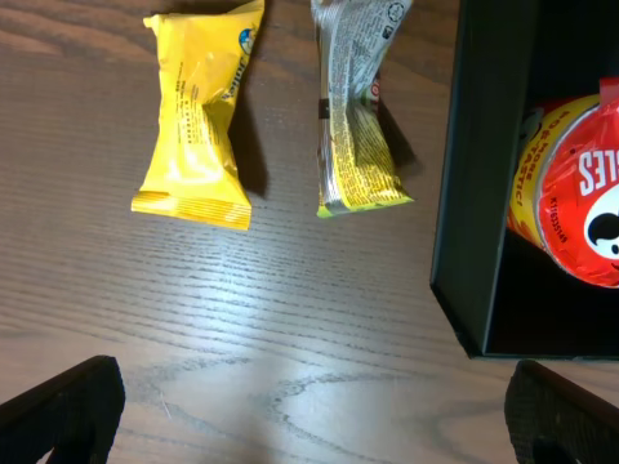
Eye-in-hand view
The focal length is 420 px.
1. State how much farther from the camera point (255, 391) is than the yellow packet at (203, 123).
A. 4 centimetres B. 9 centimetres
B
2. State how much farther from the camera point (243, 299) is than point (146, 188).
4 centimetres
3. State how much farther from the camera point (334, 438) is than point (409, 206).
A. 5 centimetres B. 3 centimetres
A
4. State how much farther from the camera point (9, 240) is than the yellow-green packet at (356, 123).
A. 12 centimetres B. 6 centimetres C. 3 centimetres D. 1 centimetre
B
